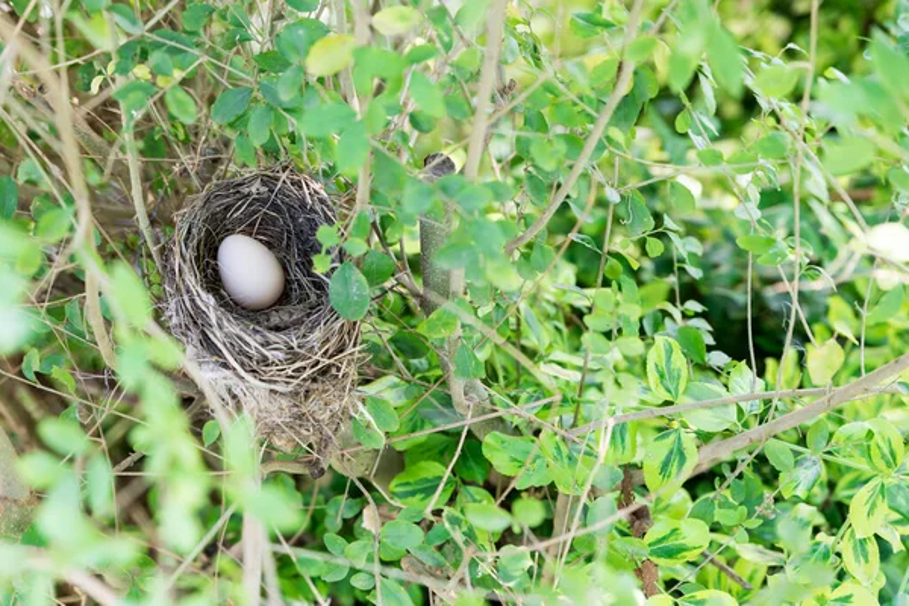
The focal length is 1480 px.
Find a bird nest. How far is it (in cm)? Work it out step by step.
Location: (276, 337)
Edge pixels: (228, 182), (318, 464)
Size in pixels = √((318 - 228)² + (464 - 182)²) = 296 px
Real size ≈ 12.2 cm
Distance = focal length × real size / size in pixels = 1480 × 12.2 / 296 = 61.0 cm
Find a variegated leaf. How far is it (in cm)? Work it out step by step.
Location: (667, 368)
Edge pixels: (662, 337), (673, 400)
Size in pixels = √((673 - 662)² + (400 - 337)²) = 64 px
Real size ≈ 2.6 cm
Distance = focal length × real size / size in pixels = 1480 × 2.6 / 64 = 60.1 cm
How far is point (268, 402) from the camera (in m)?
0.58
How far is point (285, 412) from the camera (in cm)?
58.7
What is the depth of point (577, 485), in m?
0.58
